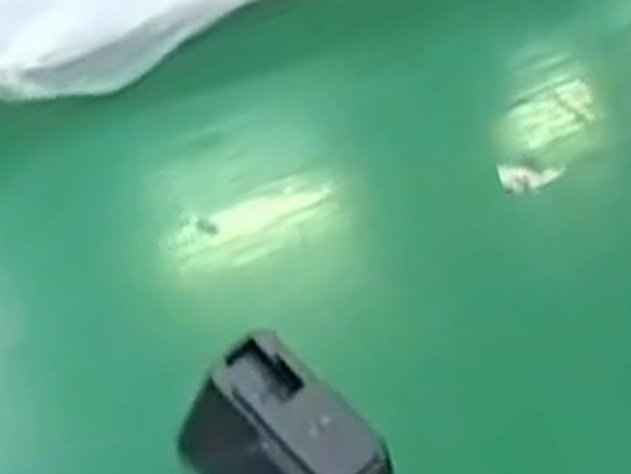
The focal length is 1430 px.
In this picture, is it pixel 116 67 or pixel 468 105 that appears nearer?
pixel 116 67

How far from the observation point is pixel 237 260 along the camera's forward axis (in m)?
1.224

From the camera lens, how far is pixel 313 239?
1.262 meters

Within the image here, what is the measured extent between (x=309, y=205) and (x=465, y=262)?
7.46 inches

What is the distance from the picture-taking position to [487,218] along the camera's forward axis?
134.0 cm

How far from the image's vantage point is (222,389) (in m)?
0.464

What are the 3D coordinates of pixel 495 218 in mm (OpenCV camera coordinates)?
(170, -17, 1345)

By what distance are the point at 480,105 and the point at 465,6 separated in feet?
0.344

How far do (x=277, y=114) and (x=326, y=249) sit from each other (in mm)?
157

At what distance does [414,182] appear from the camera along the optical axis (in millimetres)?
1272

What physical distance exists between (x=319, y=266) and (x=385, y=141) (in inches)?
5.11

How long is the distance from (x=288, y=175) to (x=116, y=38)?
0.605m

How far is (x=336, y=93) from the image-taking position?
1185 mm

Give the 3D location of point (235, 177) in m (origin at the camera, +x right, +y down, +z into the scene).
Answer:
(-0.066, -0.050, 1.200)

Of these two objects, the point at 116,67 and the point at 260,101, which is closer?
the point at 116,67

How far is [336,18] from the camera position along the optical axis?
1.122m

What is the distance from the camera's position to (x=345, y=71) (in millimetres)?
1164

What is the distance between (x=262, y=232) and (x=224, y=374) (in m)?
0.765

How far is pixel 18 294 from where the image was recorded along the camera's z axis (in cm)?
115.0

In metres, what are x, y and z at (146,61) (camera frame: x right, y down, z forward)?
(-0.073, -0.076, 0.629)
